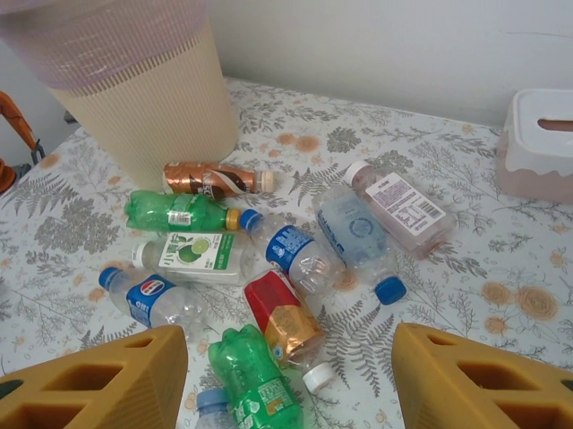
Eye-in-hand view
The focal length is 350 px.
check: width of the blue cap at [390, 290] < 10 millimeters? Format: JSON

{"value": false}

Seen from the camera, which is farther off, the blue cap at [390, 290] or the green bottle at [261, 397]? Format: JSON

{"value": "blue cap"}

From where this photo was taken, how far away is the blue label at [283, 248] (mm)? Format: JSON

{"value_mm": 420}

